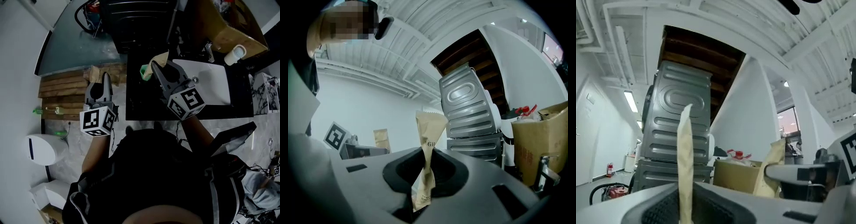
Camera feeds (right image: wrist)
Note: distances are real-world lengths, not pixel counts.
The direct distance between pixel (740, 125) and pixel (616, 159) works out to 3.97 m.
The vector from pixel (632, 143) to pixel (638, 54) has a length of 3.41 m.
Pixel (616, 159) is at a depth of 2.34 m.
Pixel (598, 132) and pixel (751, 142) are 3.09 m apart.
